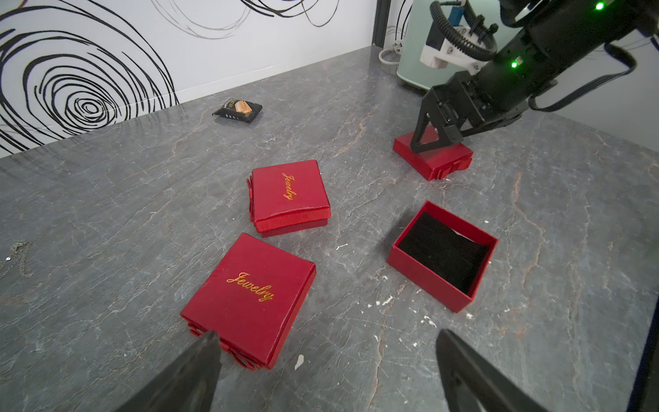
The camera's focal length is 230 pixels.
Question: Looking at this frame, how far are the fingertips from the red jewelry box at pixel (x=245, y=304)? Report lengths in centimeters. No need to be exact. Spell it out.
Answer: twelve centimetres

